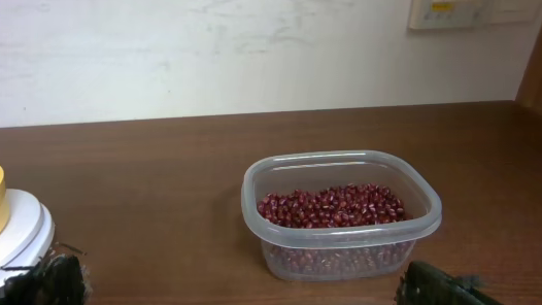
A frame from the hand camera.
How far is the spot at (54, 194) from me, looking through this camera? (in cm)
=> In this image, the depth of the spot at (54, 194) is roughly 40.1 centimeters.
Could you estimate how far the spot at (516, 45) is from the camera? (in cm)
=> The distance from the camera to the spot at (516, 45) is 63.1 centimeters.
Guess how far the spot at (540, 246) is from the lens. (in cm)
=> The spot at (540, 246) appears at a camera distance of 34.4 centimeters.
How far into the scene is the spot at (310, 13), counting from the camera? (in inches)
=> The spot at (310, 13) lies at roughly 21.8 inches from the camera.
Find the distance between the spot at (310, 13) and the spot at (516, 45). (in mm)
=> The real-world distance between the spot at (310, 13) and the spot at (516, 45) is approximately 386 millimeters.
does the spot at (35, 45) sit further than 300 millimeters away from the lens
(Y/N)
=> Y
